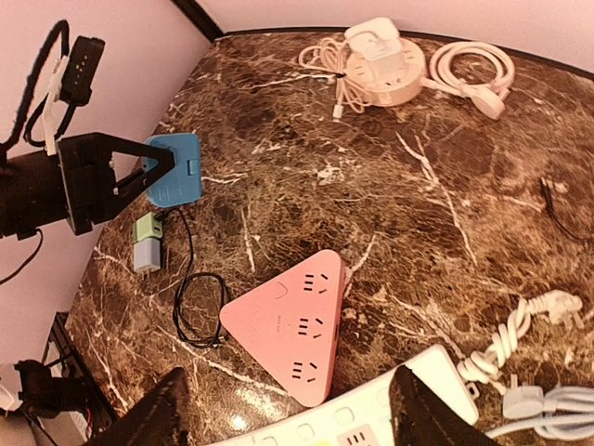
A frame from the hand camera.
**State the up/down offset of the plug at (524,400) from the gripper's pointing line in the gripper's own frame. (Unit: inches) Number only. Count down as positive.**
+4.4

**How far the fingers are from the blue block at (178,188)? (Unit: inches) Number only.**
9.0

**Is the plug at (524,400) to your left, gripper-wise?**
no

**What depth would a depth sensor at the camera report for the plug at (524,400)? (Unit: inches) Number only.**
6.9

